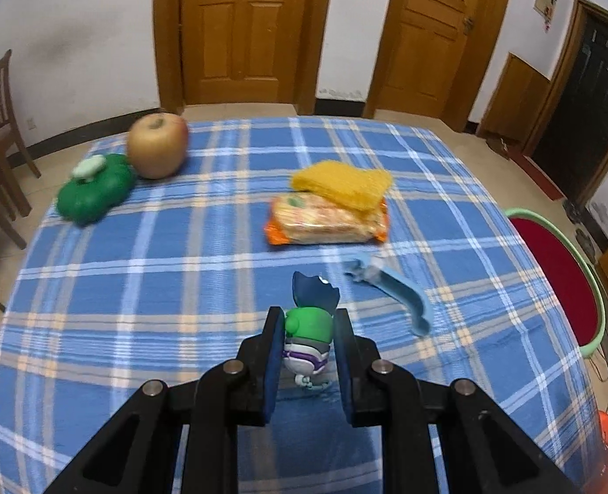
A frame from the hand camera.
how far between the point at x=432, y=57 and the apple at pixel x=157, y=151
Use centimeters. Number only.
222.3

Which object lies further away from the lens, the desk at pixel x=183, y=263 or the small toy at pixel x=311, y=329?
desk

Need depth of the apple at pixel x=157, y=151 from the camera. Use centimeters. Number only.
21.3

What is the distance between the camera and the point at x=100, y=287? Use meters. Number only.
0.161

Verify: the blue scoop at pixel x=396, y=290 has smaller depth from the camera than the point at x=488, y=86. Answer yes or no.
Yes.

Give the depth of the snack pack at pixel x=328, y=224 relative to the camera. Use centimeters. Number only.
19.7

